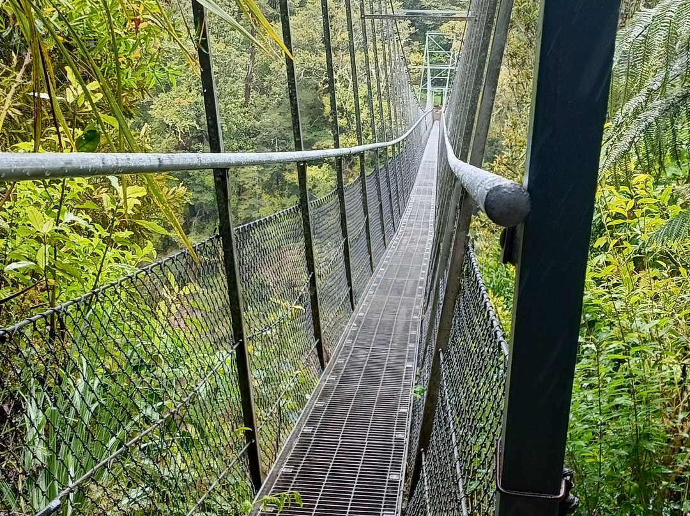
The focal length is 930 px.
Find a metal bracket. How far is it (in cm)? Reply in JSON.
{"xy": [526, 493], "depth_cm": 139.5}
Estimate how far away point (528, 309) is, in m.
1.33
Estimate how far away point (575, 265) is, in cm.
131.6
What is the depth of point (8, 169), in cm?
131.1
